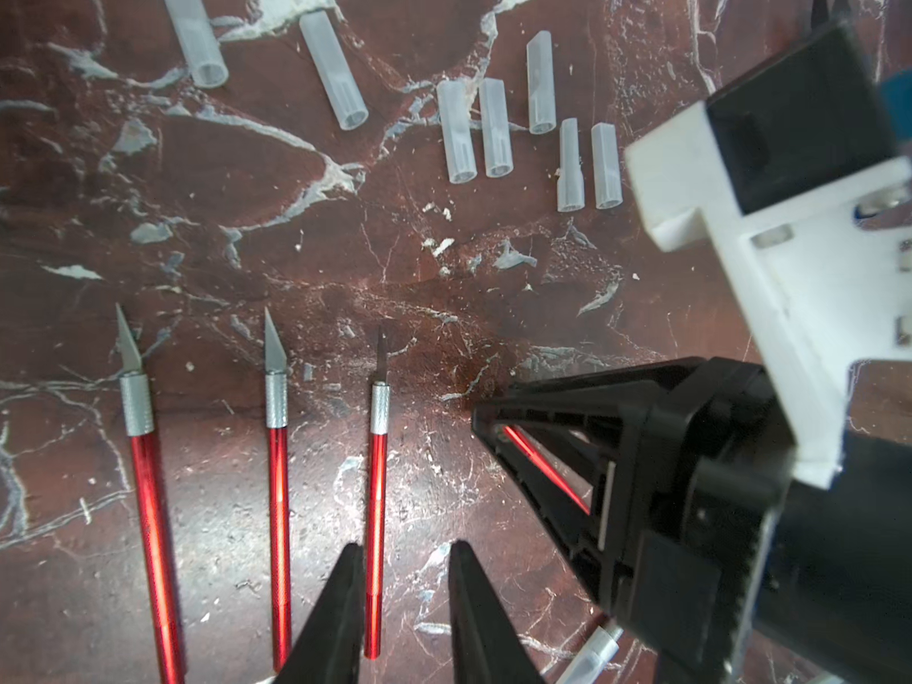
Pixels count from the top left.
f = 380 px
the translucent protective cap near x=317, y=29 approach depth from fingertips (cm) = 12.7
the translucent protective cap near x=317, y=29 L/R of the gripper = left
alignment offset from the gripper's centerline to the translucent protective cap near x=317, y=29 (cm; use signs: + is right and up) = [-3.5, 12.3]
